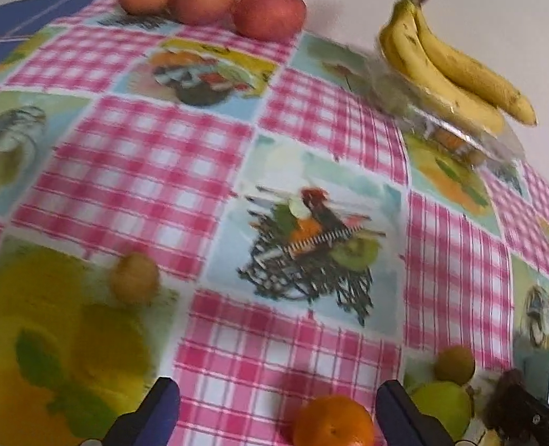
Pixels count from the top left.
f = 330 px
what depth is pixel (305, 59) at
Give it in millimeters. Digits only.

321

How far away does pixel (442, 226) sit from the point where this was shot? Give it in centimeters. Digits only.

22.7

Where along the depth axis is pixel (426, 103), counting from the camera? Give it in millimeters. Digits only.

257

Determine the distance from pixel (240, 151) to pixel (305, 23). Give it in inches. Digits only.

10.9

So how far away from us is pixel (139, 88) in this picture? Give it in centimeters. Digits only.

21.9

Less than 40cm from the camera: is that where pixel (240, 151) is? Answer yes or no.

yes

